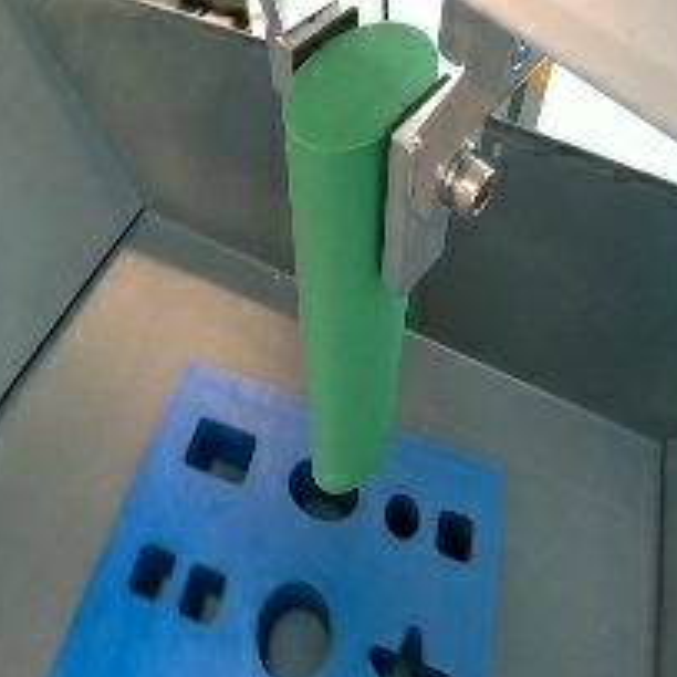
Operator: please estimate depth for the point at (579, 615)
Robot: About 13.8 inches.
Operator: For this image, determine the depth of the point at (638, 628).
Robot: About 13.7 inches.
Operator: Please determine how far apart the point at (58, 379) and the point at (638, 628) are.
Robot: About 17.8 inches.
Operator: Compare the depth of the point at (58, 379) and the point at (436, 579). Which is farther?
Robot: The point at (58, 379).
